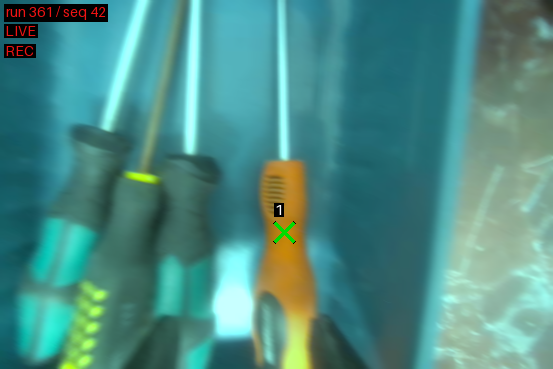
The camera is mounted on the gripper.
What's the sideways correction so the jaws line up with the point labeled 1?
Maybe 0.018 metres to the right.

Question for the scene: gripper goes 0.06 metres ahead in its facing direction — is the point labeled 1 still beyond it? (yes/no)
No

